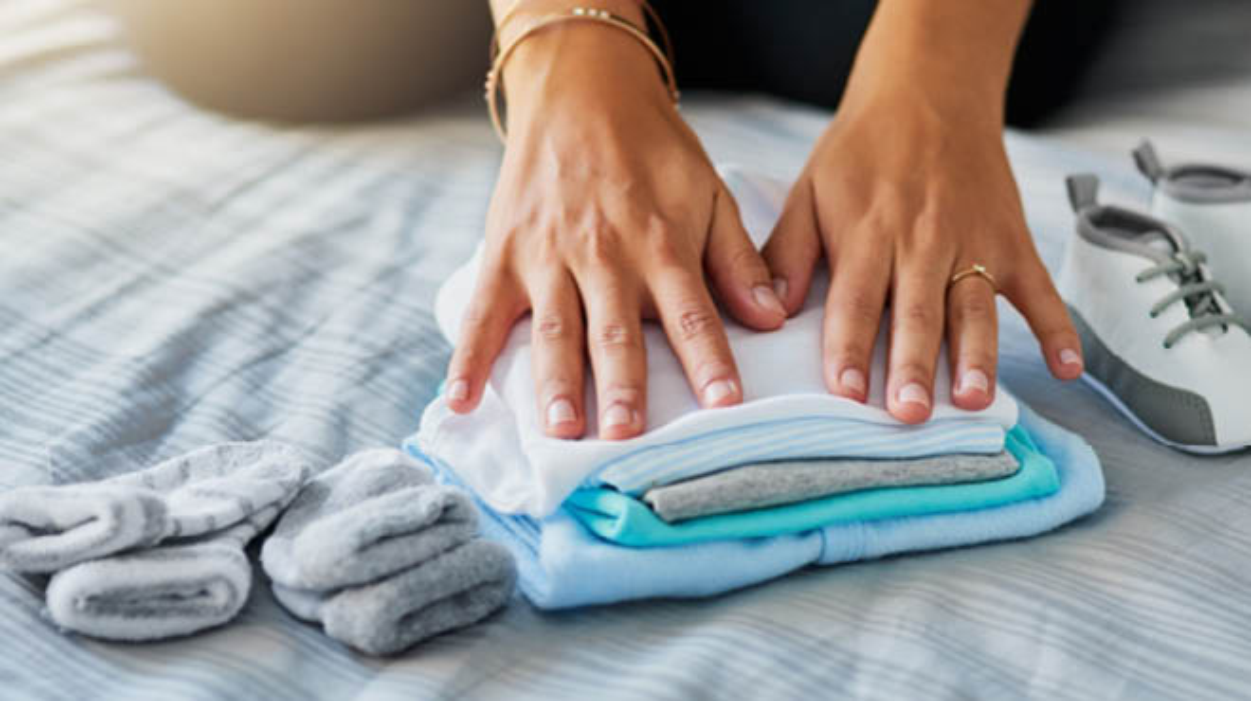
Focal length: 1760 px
How long is the baby clothes pile at (743, 467) in actual size? Measure in inches.
about 10.0 inches
Quick question, how long is the folded white shirt? Measure in inches.
about 8.5 inches
From this vantage point, how far off is the baby clothes pile at (743, 467)? Measure in inches.
about 25.3 inches
